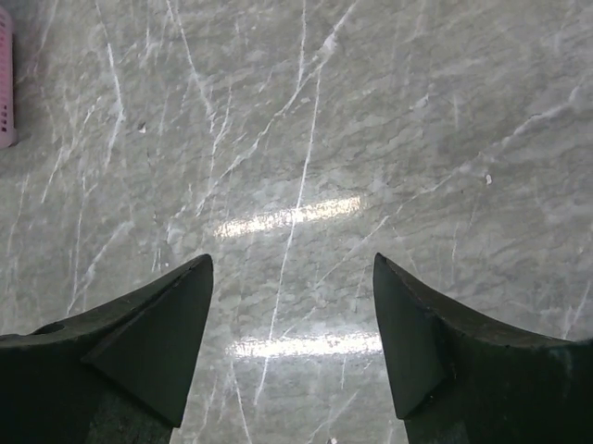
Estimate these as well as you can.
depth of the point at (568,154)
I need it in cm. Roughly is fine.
26
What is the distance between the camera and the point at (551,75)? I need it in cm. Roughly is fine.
27
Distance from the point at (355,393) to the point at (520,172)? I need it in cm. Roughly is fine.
23
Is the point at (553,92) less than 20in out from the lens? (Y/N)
Y
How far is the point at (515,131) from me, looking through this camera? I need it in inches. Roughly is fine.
11
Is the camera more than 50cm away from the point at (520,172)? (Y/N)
N
